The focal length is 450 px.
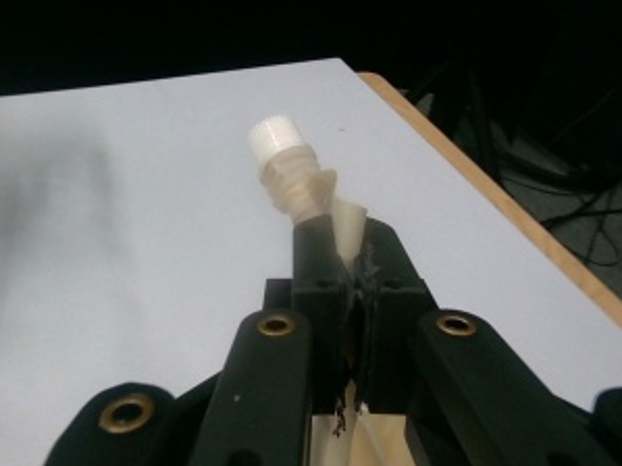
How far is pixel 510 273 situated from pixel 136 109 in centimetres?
43.7

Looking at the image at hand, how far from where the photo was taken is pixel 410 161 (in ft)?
1.575

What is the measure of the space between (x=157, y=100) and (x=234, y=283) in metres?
0.307

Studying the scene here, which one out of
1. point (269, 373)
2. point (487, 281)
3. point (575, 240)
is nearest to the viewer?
point (269, 373)

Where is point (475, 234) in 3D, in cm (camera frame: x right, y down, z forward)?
(14.5, 0.1, 40.5)

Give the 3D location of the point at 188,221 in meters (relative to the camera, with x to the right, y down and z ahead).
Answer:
(-0.108, -0.010, 0.393)

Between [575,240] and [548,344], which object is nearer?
[548,344]

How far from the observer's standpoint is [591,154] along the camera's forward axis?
142.1 centimetres

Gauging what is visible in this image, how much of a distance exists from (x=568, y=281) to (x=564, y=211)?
125.0cm

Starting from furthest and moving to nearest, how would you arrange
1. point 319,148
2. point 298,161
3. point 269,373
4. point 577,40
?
point 577,40 → point 319,148 → point 298,161 → point 269,373

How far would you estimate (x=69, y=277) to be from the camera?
33.9cm

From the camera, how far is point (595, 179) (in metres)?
1.511

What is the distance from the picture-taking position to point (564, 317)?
0.344m

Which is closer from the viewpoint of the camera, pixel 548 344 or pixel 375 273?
pixel 375 273

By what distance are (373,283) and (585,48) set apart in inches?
58.61

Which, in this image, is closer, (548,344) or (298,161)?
(298,161)

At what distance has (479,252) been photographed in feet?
1.274

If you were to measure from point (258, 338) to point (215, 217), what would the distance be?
342mm

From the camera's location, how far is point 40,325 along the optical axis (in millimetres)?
308

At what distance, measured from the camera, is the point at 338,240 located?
100 mm

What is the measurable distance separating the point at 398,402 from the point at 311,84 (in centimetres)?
56.2

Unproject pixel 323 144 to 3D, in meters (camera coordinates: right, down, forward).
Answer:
(0.013, -0.096, 0.493)

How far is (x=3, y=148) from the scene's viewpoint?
0.453 metres
